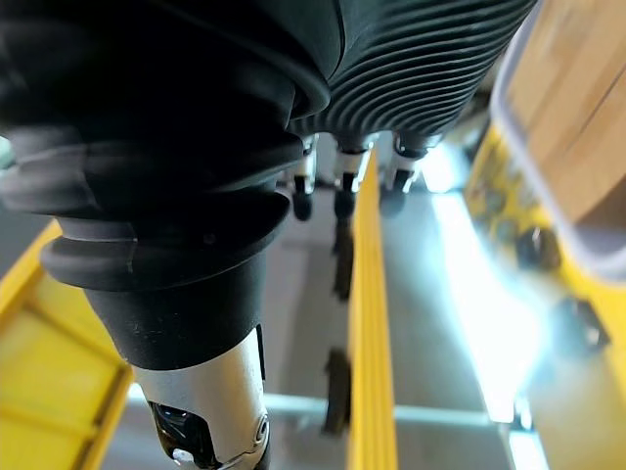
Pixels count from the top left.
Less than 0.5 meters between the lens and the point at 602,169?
Yes
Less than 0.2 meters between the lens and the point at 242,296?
Yes
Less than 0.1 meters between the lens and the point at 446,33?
Yes
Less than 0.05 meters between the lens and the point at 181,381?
No
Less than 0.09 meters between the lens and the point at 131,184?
Yes
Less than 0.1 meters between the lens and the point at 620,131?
No
